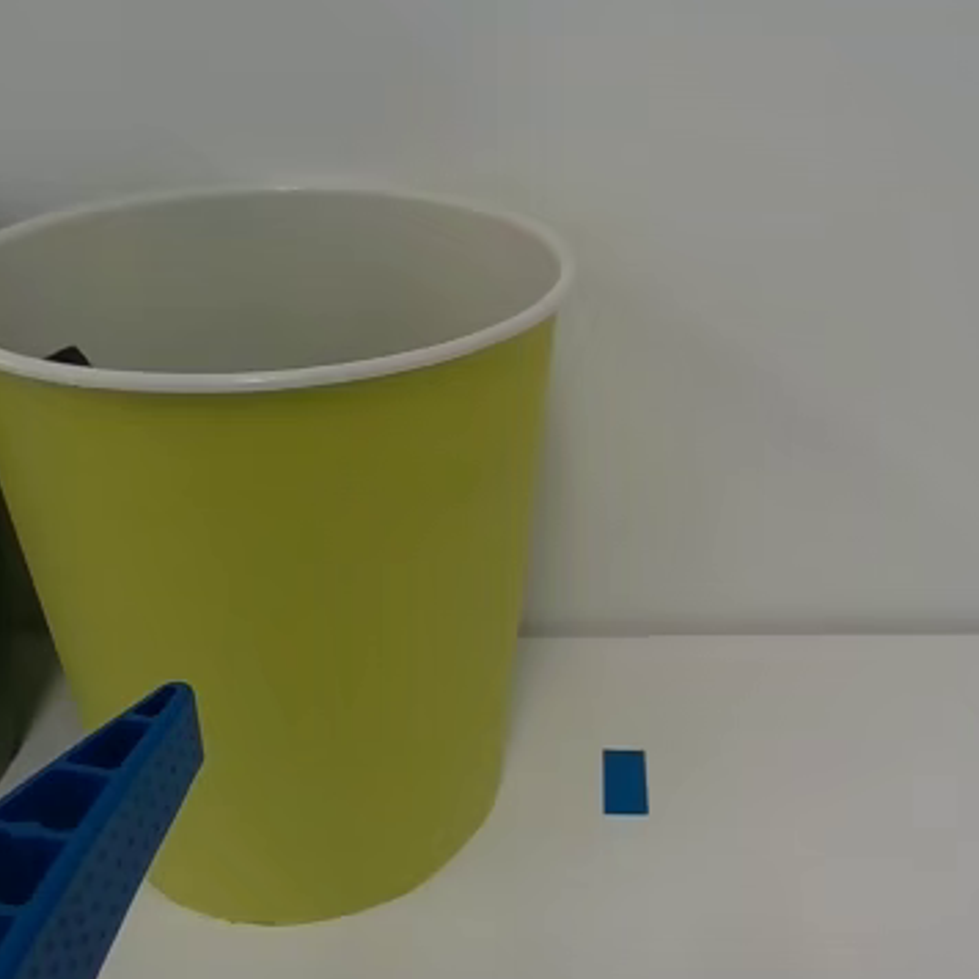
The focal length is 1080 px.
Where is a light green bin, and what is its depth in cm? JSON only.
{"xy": [279, 611], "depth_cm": 32.2}
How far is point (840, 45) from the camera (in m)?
0.44
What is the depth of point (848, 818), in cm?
45.1
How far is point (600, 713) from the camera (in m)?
0.50
